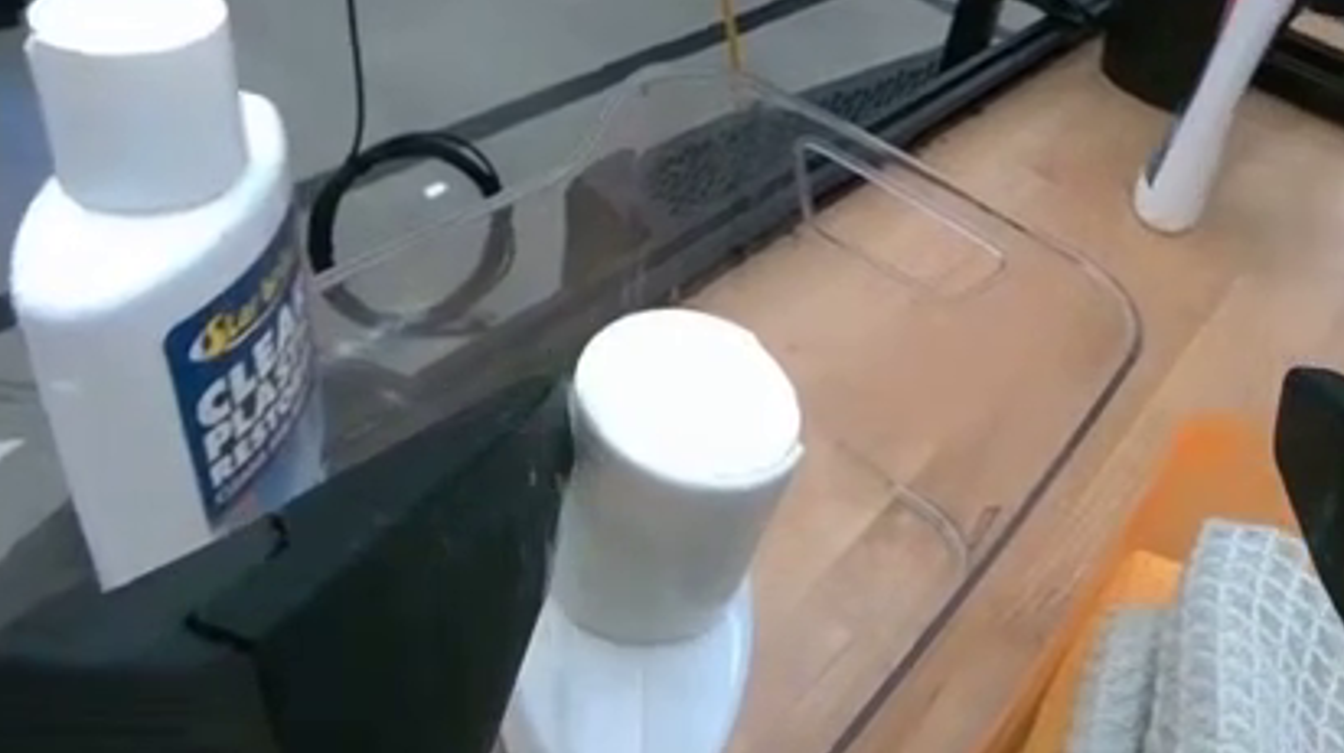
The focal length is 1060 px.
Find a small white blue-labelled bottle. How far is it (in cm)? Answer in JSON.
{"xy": [154, 275], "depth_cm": 15.9}
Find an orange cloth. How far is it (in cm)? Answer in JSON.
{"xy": [1143, 581], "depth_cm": 28.0}
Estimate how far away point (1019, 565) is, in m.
0.337
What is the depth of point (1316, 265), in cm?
51.3
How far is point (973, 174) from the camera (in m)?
0.522
